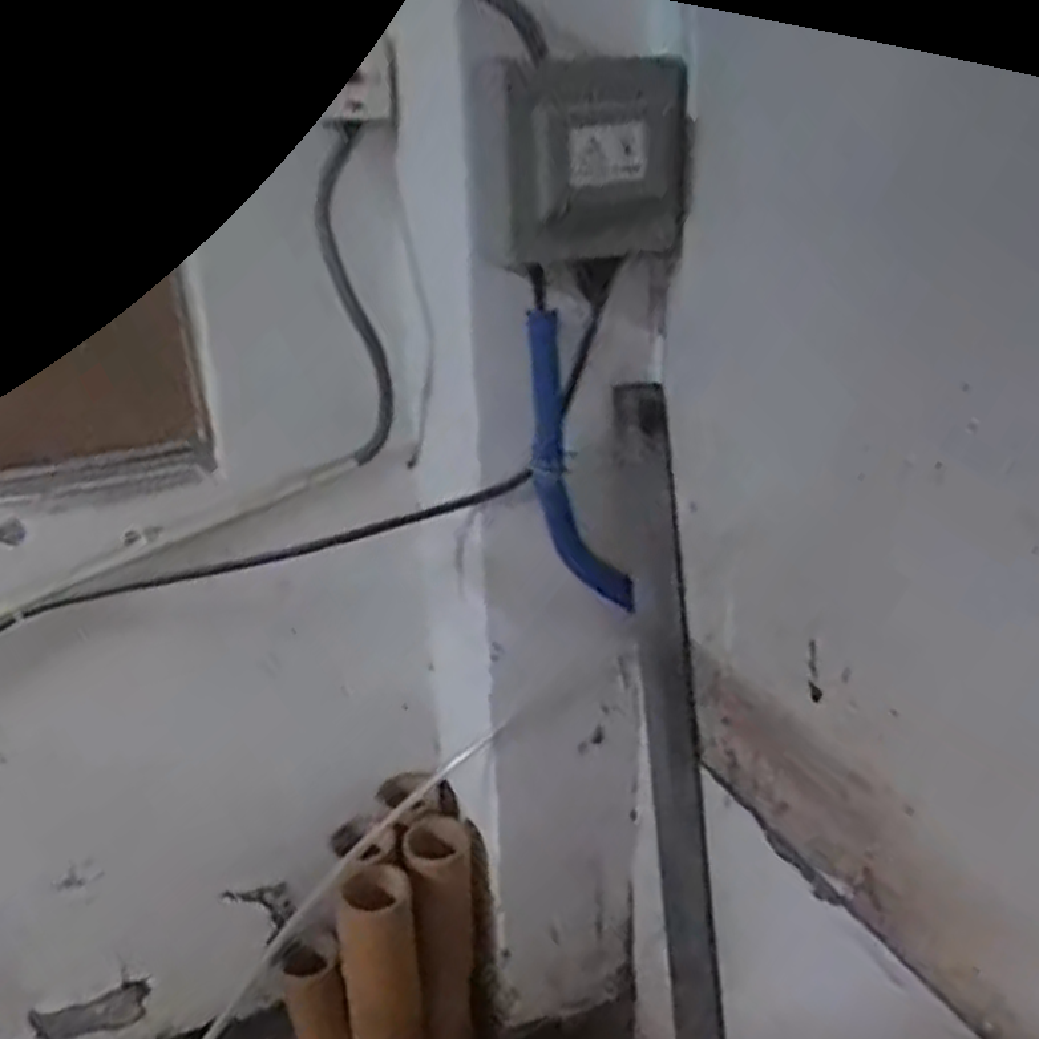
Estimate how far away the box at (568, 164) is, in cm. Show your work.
Endpoints: (580, 57), (580, 263)
Physical size ~ 21.7 cm
Size in the image = 263 - 57 = 206 px
Focal length ~ 970 px
Distance = focal length * physical size / size in the image = 970 * 21.7 / 206 = 102.2 cm
